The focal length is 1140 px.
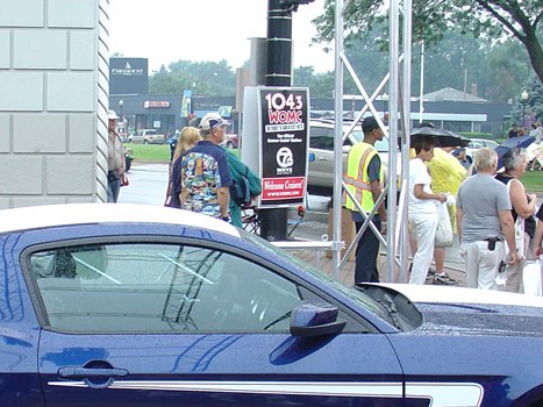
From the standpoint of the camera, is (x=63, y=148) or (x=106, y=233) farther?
(x=63, y=148)

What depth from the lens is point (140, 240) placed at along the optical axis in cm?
445

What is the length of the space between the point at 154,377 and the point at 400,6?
736 cm

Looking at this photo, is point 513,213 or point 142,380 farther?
point 513,213

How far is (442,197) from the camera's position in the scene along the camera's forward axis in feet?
40.3

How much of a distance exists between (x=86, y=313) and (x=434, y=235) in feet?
26.8

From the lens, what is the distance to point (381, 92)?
10.2 m

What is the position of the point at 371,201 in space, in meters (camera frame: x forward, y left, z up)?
(11.20, -0.96, 0.01)

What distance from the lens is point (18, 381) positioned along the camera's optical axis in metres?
4.06

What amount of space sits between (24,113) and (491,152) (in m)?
4.63

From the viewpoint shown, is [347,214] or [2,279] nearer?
[2,279]

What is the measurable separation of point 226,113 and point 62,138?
57.7 meters

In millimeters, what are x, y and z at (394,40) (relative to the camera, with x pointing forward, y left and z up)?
(8998, -933, 1245)

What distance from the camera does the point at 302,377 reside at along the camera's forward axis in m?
4.31

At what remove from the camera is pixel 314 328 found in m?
4.32

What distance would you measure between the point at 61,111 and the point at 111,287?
7565mm

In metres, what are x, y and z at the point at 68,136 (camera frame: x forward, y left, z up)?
(11.69, 2.10, 0.69)

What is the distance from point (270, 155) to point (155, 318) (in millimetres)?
6387

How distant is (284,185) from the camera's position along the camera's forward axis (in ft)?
35.3

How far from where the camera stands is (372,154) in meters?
11.2

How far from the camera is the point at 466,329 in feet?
15.4
